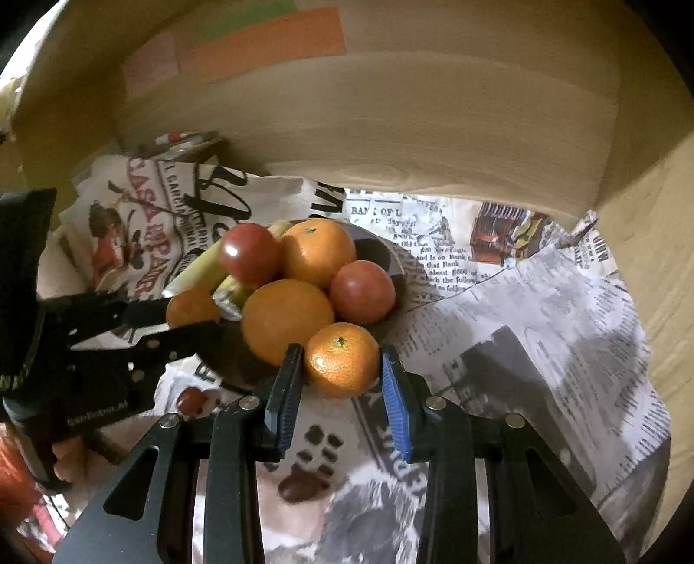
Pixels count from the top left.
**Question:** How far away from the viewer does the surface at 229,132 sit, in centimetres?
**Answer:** It's about 30.0 cm away.

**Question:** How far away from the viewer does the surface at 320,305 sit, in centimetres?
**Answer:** It's about 17.0 cm away.

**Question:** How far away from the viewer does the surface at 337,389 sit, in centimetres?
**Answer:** It's about 10.4 cm away.

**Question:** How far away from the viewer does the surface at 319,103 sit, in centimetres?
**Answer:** It's about 24.9 cm away.

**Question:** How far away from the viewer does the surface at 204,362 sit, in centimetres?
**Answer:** It's about 17.2 cm away.

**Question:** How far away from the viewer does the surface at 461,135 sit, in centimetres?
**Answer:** It's about 23.0 cm away.

